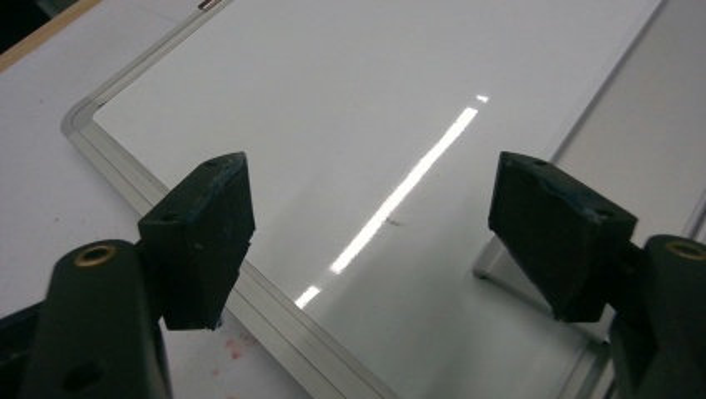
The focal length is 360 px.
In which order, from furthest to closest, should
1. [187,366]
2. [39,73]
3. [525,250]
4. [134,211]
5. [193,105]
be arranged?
[39,73] > [193,105] > [134,211] > [187,366] > [525,250]

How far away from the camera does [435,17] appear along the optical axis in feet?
0.65

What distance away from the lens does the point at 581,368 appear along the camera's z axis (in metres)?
0.10

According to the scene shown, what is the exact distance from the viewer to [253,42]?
22.4 centimetres

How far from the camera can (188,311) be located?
0.258ft

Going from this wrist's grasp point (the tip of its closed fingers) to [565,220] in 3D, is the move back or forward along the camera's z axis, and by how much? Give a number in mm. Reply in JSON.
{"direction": "back", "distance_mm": 30}

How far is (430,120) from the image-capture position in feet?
0.53

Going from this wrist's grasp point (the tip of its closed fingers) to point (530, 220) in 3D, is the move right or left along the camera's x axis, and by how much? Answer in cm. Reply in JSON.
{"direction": "right", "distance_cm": 4.0}

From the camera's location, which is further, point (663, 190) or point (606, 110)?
point (606, 110)

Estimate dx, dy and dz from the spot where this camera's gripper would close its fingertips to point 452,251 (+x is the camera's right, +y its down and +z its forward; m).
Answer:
(0.030, 0.023, 0.020)

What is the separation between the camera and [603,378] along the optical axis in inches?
3.86

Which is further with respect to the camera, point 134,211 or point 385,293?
point 134,211

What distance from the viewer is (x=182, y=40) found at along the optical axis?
241 millimetres

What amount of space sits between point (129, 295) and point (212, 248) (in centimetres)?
2.3

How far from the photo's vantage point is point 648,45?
0.15 meters

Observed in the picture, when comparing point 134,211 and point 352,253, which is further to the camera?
point 134,211

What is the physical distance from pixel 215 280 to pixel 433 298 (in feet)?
0.23

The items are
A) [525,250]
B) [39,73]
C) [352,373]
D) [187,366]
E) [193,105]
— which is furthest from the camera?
[39,73]

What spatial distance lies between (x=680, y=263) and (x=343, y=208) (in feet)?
0.34

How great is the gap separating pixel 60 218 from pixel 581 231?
0.23 metres

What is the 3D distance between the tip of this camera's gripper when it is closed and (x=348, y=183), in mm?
46

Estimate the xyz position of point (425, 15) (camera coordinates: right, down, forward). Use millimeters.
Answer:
(40, -103, 200)

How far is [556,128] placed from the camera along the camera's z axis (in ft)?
0.47

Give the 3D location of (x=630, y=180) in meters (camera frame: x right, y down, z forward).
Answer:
(0.097, -0.007, 0.125)

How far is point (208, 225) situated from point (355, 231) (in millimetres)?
69

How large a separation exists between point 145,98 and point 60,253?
9.8 cm

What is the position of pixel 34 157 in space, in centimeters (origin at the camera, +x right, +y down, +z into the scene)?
(-20.1, -2.7, 22.5)
